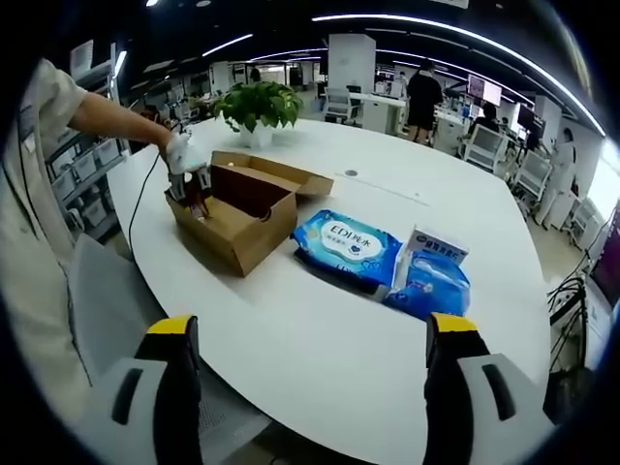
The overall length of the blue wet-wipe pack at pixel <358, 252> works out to 17.6 cm.
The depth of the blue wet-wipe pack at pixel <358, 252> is 32.1 cm.
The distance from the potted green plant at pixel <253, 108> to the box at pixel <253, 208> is 45.7 cm.
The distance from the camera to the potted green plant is 65.2 cm.
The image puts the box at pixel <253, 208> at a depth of 45.8 cm.
